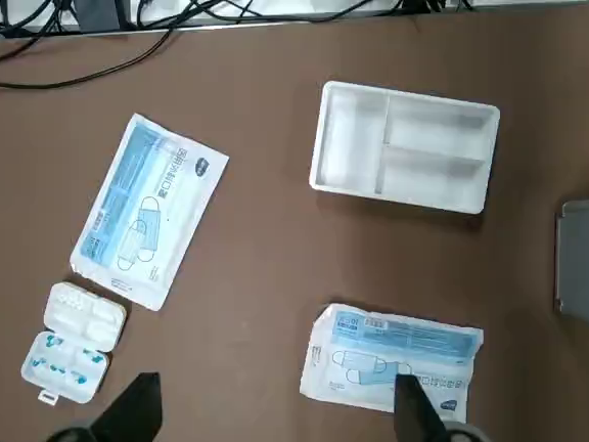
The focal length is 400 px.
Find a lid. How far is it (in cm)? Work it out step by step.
Location: (89, 319)
Endpoints: (47, 302), (119, 333)
Span in pixels = sqrt((119 - 47)^2 + (333 - 302)^2) = 78 px
True span: about 11.3 cm
Distance = focal length * true span / span in pixels = 400 * 11.3 / 78 = 57.9 cm
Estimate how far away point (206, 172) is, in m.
0.559
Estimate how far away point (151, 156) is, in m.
0.556
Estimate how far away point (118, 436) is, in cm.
10.8
